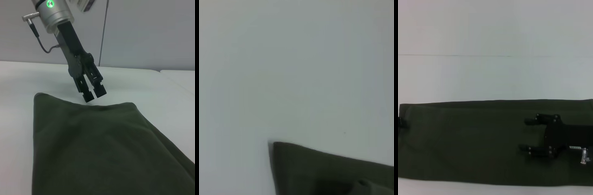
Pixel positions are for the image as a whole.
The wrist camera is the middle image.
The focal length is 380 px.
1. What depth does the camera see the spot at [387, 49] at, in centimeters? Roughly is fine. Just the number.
37
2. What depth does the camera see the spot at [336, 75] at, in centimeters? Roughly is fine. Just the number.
31
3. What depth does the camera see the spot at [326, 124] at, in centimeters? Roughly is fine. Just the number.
28
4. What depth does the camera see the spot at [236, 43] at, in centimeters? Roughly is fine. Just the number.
25
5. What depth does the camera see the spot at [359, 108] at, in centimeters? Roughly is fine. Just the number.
31
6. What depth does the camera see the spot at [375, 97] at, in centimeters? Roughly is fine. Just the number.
33
